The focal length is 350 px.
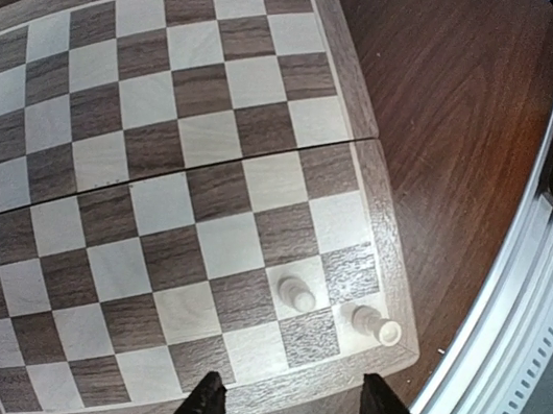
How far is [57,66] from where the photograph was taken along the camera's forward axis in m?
0.17

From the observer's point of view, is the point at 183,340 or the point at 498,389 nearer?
the point at 183,340

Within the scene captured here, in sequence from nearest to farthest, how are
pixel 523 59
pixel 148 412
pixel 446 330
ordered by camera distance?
1. pixel 148 412
2. pixel 446 330
3. pixel 523 59

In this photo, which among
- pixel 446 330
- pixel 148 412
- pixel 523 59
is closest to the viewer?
pixel 148 412

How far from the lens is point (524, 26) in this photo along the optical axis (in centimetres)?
26.7

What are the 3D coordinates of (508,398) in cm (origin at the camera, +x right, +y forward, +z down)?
(20.3, 23.1, 17.0)

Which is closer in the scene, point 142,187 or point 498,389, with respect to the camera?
point 142,187

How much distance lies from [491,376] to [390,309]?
141 millimetres

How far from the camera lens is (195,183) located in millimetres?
179

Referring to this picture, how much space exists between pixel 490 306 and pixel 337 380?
14.3 centimetres

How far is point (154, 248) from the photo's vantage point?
6.84 inches

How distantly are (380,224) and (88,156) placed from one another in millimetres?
167

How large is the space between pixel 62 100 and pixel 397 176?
0.21 metres

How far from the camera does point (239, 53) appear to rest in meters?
0.19

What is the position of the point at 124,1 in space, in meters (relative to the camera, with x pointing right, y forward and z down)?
(-0.095, 0.179, -0.127)

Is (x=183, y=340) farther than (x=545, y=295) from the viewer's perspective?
No

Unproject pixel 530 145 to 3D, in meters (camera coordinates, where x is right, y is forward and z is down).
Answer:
(0.225, 0.253, -0.055)

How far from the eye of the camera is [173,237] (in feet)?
0.58

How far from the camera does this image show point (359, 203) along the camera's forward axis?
0.635 ft

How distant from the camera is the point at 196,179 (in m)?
0.18

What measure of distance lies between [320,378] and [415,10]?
27.9 centimetres

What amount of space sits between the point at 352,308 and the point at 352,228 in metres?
0.04

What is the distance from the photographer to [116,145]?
173 millimetres
